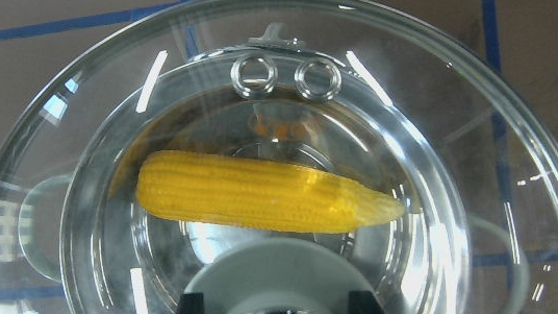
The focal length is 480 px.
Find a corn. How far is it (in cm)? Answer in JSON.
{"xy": [182, 186], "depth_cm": 24.3}
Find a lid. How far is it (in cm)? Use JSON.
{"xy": [343, 87], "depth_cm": 22.8}
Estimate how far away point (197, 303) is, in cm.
14.3
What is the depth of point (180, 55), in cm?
21.4
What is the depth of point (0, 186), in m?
0.197
